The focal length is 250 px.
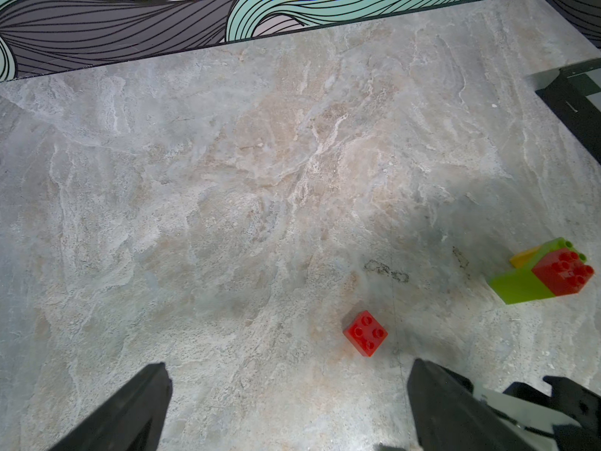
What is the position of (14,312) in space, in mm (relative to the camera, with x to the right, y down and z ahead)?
(-309, 88, 255)

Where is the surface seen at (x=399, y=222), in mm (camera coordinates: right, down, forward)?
(131, -3, 345)

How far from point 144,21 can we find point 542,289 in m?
0.64

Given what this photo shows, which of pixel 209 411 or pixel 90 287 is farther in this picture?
pixel 90 287

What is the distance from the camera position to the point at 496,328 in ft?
1.00

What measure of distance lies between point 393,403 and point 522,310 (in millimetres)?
195

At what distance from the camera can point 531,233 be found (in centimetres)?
36.0

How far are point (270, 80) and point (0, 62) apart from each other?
16.36 inches

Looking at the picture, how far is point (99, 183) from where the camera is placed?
1.054 ft

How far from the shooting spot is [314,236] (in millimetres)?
325

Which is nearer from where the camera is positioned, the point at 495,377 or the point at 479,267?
the point at 495,377

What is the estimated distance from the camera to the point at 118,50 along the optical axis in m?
0.41

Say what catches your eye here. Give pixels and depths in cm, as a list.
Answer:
- red brick [366, 333]: 27.0 cm
- giraffe [541, 273]: 27.0 cm

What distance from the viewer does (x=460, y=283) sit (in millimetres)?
321

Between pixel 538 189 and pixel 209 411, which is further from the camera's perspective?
pixel 538 189

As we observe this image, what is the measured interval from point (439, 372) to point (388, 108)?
1.365 feet

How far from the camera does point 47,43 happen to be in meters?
0.38

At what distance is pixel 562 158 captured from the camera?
0.42 metres
